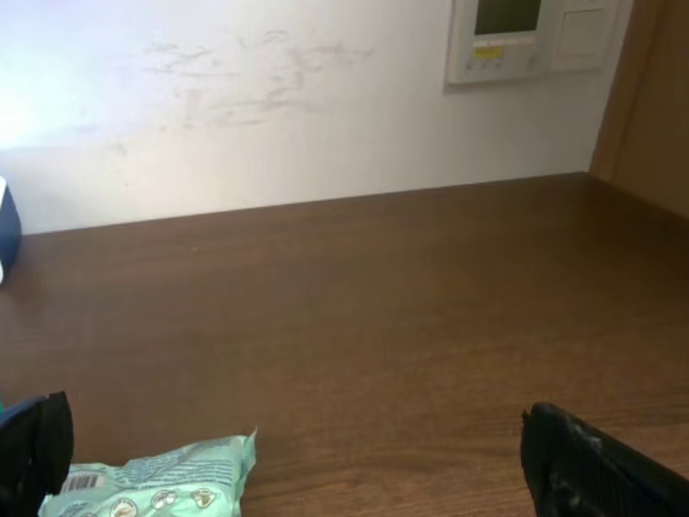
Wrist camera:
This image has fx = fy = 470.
(1) Quick sanity check: is the barcode closer than 0.4 m to the end effector tips?
[a] No
[b] Yes
Solution: [b] Yes
(2) how far left-right is the pale green packet relative to the hand
[a] left 0.048 m
[b] right 0.048 m
Solution: [a] left 0.048 m
(3) How far must the end effector move forward until its tips are level with the pale green packet?
[a] 0.166 m
[b] 0.085 m
[c] 0.324 m
Solution: [b] 0.085 m
